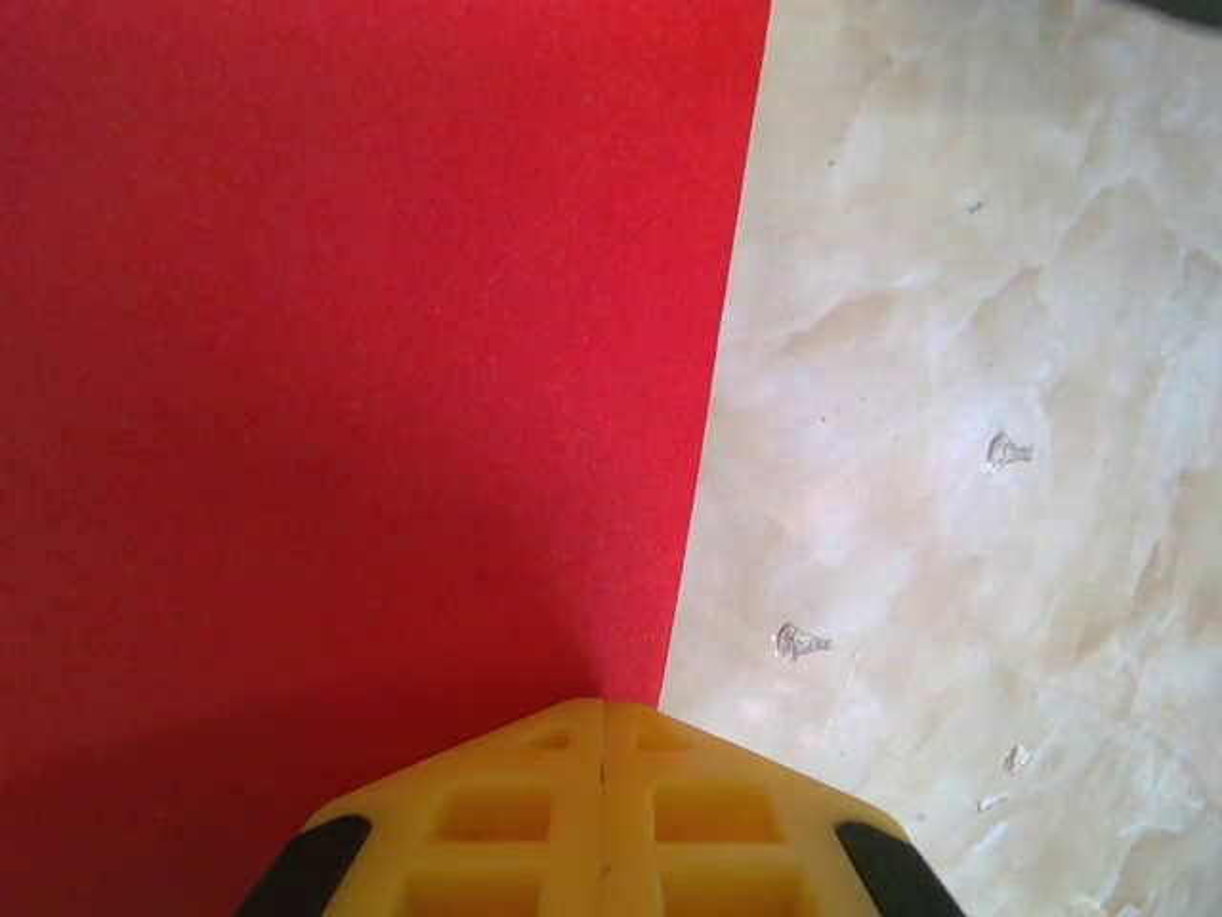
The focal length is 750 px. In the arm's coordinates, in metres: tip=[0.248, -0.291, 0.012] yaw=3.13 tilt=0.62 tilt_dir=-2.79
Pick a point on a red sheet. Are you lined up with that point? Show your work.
Red sheet: at (363, 276)
Spot straight below the gripper: (594, 729)
Gap right in the picture ≈ -0.025 m
Gap up in the picture ≈ 0.056 m
Picture right, in the arm's axes = (cos(yaw), sin(yaw)) = (cos(3.13), sin(3.13)) = (-1.000, 0.012)
Picture up, in the arm's axes = (-sin(yaw), cos(yaw)) = (-0.012, -1.000)
Move = gap right × picture right + gap up × picture up = -0.025 × (-1.000, 0.012) + 0.056 × (-0.012, -1.000) = (0.024, -0.056) m
Target = tip + move = (0.248, -0.291) + (0.024, -0.056) = (0.272, -0.347) m
Length of the move = √(0.024² + (-0.056)²) = 0.061 m
Lined up (within 0.02 m)? 0.061 ≥ 0.02, so no
